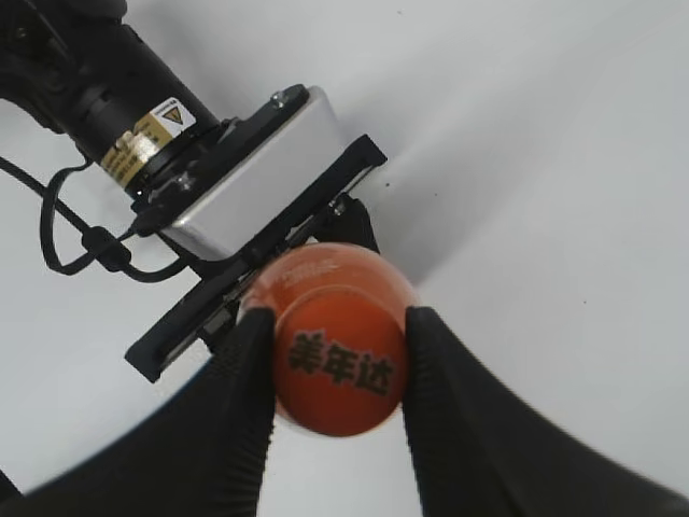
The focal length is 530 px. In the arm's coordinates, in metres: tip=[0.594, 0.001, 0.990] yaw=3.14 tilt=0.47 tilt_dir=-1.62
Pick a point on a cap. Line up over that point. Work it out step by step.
Cap: at (341, 367)
Where the gripper would land: (342, 352)
Gap right in the picture ≈ -0.001 m
Gap up in the picture ≈ -0.001 m
Picture right, in the arm's axes = (cos(yaw), sin(yaw)) = (cos(3.14), sin(3.14)) = (-1.000, 0.002)
Picture up, in the arm's axes = (-sin(yaw), cos(yaw)) = (-0.002, -1.000)
Move = gap right · picture right + gap up · picture up = -0.001 · (-1.000, 0.002) + (-0.001) · (-0.002, -1.000) = (0.001, 0.001) m
Goal = tip + move = (0.594, 0.001) + (0.001, 0.001) = (0.595, 0.002) m
Length of the move = √(0.001² + 0.001²) = 0.001 m
Lined up before moving (within 0.02 m)? 0.001 < 0.02, so yes
